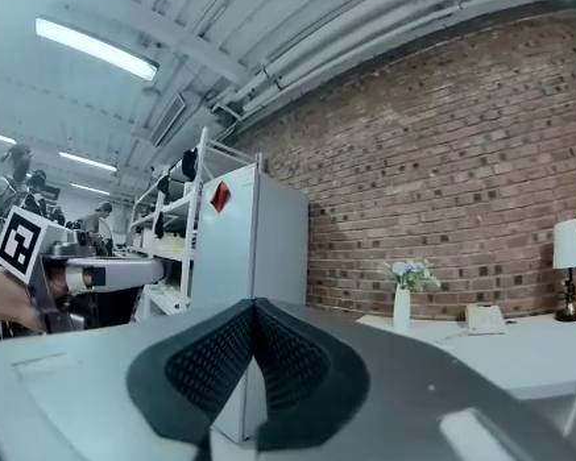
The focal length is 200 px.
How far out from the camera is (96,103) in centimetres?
190.5

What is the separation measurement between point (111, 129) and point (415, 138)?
4.305m

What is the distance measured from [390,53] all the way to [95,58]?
10.911 ft

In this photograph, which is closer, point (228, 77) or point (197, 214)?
point (197, 214)

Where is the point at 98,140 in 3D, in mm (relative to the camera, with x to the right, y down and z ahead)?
(-3812, -1745, 2665)

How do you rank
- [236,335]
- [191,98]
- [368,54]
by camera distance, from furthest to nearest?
[191,98] > [368,54] > [236,335]

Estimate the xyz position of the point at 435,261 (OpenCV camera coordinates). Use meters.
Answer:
(0.803, 0.184, 0.991)

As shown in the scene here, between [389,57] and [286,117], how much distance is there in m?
1.148

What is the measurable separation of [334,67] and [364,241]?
1.564 m

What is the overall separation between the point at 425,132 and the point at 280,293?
1.349 m

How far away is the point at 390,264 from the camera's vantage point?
45.20 inches

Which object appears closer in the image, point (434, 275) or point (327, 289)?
point (434, 275)

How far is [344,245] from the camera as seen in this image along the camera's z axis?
1352 mm

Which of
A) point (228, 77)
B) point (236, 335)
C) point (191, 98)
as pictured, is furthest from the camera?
point (191, 98)

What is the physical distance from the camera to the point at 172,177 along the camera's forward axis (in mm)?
1945

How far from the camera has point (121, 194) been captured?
3723mm

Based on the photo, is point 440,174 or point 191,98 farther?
point 191,98

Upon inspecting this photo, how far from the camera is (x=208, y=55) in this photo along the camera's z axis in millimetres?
1432

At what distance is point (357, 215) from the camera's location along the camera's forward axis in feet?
4.332

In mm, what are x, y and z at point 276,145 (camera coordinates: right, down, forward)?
(-110, -888, 1959)

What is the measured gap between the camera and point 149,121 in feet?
8.543

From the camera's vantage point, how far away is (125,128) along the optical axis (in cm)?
252.1

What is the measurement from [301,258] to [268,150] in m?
1.268
